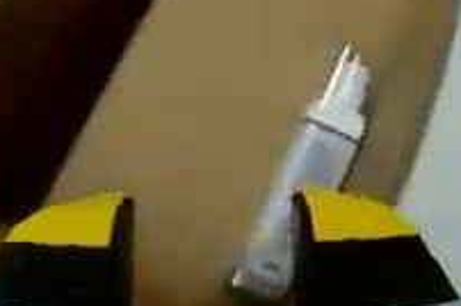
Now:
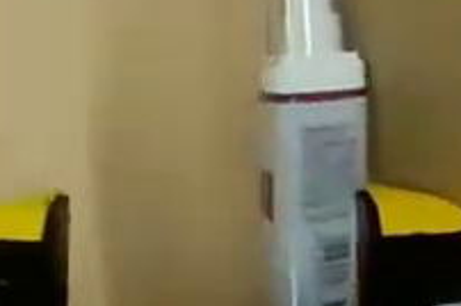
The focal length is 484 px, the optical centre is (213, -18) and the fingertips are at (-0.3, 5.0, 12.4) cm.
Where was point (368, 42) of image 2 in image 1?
[375, 117]
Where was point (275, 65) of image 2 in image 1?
[316, 103]
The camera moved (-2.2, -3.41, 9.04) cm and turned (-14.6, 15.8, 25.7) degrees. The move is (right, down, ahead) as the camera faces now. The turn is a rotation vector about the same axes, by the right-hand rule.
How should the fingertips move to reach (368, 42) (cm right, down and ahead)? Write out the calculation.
Same point in image 1: (375, 117)
Lens distortion: too large to triangulate
Depth by eye ~ 13.3 cm
Right of the camera = (x - centre x) * depth / focal length = (368 - 213) * 13.3 / 484 = 4.3 cm
Down from the camera = (y - centre y) * depth / focal length = (42 - (-18)) * 13.3 / 484 = 1.6 cm
From the fingertips = (right, down, depth) - fingertips = (4.3, 1.6, 13.3) - (-0.3, 5.0, 12.4) = (4.6, -3.4, 0.9) cm
Between the fingers? no
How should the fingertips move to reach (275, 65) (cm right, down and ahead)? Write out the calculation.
Same point in image 1: (316, 103)
Lens distortion: small
Without the rotation = (316, 103) rotated by (14.6, -15.8, -25.7) degrees = (197, -46)
Parallax in y = -46 - 65 = -111 px
Pixels from centre = -46 - (-18) = -28 px
Depth = (focal length * move down - pixels from centre * move ahead) / parallax = (484 * (-3.41) - (-28) * 9.04) / (-111) = (-1650.44 - (-253.12)) / (-111) = -1397.32 / (-111) = 12.6 cm
Right of the camera = (x - centre x) * depth / focal length = (275 - 213) * 12.6 / 484 = 1.6 cm
Down from the camera = (y - centre y) * depth / focal length = (65 - (-18)) * 12.6 / 484 = 2.2 cm
From the fingertips = (right, down, depth) - fingertips = (1.6, 2.2, 12.6) - (-0.3, 5.0, 12.4) = (1.9, -2.8, 0.2) cm
Between the fingers? no
